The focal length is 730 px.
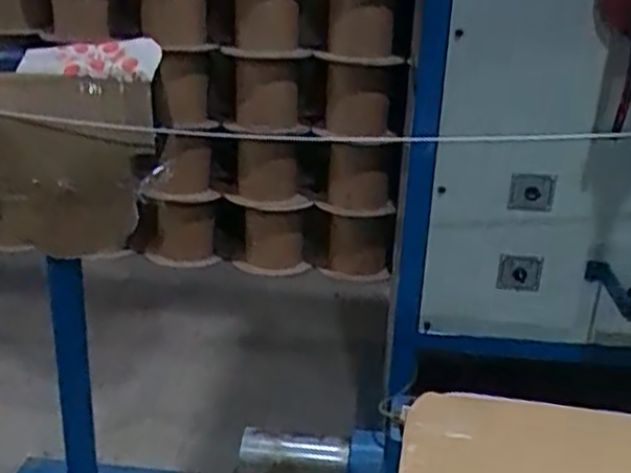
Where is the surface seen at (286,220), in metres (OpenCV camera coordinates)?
(-0.115, -0.064, 2.900)

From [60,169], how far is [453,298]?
2.881 ft

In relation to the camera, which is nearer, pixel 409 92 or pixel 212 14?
pixel 409 92

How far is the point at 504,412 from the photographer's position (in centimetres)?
89.5

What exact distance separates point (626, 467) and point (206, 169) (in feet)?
6.563

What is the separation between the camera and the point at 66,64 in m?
1.211

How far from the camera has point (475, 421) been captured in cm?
86.2

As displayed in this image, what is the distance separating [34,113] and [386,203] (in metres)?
1.595

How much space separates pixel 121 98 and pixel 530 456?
32.96 inches

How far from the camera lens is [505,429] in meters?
0.859

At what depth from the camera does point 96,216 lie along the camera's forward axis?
1.343 meters

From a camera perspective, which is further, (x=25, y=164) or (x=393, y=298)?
(x=393, y=298)

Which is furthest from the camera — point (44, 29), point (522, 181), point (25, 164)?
point (44, 29)

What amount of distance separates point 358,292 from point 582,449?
202.1 centimetres

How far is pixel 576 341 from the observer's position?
1612 millimetres

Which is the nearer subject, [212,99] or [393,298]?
[393,298]

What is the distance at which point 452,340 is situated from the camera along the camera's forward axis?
1.626 m

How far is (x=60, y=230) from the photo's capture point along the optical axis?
133.0 cm

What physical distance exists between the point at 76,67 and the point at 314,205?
1649 mm

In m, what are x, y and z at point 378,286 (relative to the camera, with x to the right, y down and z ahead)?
(0.240, 0.190, 2.793)

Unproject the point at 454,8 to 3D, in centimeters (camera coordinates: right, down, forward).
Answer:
(24.7, -40.3, 129.3)

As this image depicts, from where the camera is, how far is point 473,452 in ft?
2.739

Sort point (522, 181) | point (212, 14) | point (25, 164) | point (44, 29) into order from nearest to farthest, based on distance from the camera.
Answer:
point (25, 164) < point (522, 181) < point (212, 14) < point (44, 29)
